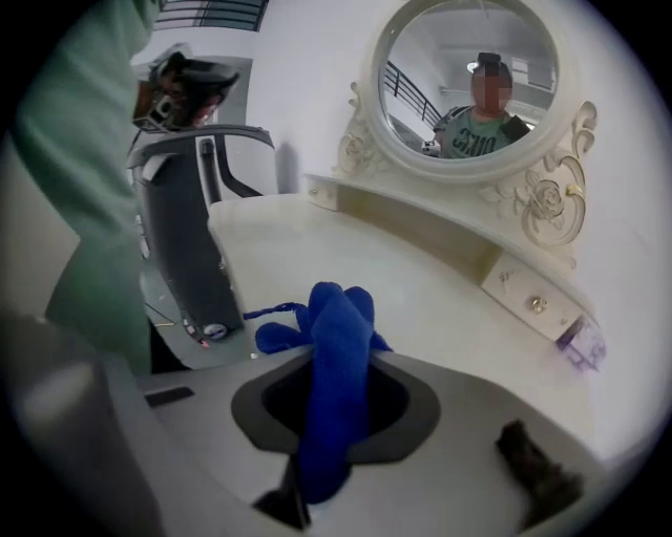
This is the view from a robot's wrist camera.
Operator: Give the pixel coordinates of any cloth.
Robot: (337, 345)
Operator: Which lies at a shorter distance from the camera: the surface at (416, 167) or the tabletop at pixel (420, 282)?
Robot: the tabletop at pixel (420, 282)
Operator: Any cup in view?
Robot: no
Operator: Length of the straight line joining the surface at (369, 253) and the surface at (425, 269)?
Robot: 0.103 m
